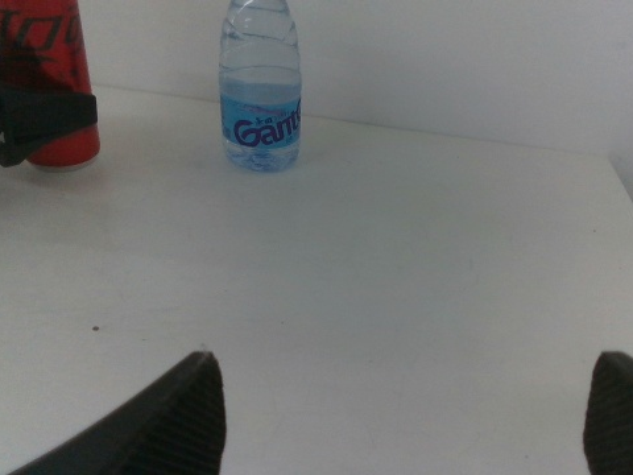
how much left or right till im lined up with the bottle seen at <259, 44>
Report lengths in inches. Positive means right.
-3.8

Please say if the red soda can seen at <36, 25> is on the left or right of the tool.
left

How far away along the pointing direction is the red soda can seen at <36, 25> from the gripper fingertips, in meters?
0.326

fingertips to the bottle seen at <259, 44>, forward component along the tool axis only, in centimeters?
38.1

